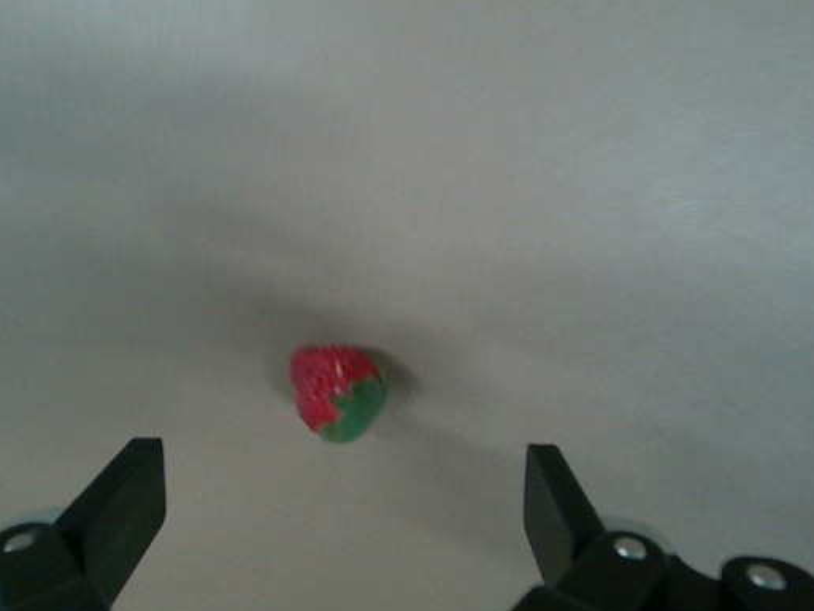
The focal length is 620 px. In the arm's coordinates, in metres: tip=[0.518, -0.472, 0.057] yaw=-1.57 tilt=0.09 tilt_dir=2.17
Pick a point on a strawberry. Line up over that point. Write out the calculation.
Strawberry: pixel (338, 381)
Where the gripper would land: (361, 417)
Offset right in the image ~ -0.007 m
Offset up in the image ~ 0.013 m
Image right, in the arm's axes = (cos(yaw), sin(yaw)) = (cos(-1.57), sin(-1.57)) = (0.001, -1.000)
Image up, in the arm's axes = (-sin(yaw), cos(yaw)) = (1.000, 0.001)
Move = offset right * image right + offset up * image up = -0.007 * (0.001, -1.000) + 0.013 * (1.000, 0.001) = (0.013, 0.007) m
Target = tip + move = (0.518, -0.472) + (0.013, 0.007) = (0.531, -0.465) m
Distance to move = sqrt(0.013**2 + 0.007**2) = 0.015 m
Lined up to begin with (within 0.02 m)? 0.015 < 0.02, so yes
